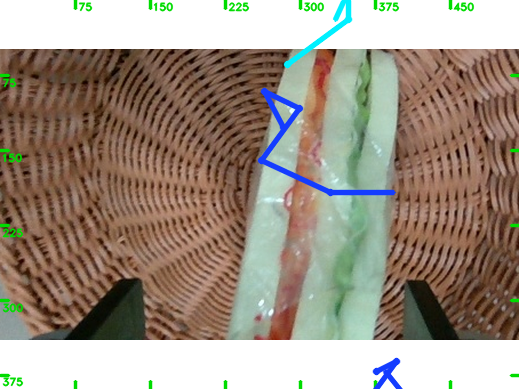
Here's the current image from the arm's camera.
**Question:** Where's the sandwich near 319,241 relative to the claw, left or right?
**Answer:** right

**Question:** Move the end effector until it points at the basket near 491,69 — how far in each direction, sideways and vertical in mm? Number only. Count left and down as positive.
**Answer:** (-90, -79)

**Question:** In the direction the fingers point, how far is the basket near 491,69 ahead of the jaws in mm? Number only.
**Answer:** 41

